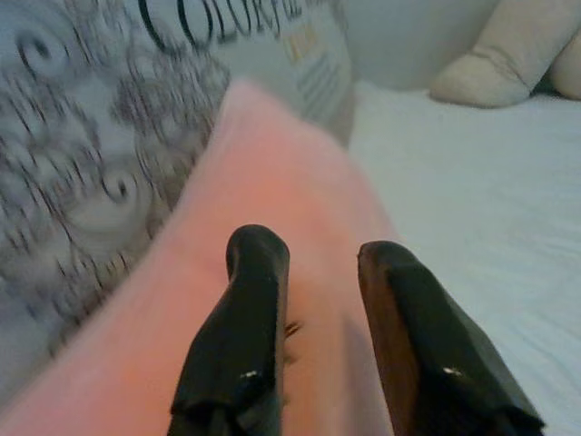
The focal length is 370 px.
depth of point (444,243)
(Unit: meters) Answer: 0.476 meters
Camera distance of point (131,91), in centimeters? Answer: 22.7 centimeters
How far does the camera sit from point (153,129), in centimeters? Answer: 24.1 centimeters
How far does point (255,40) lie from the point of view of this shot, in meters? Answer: 0.393 meters
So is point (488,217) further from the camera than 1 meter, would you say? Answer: no
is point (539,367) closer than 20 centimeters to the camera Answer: no
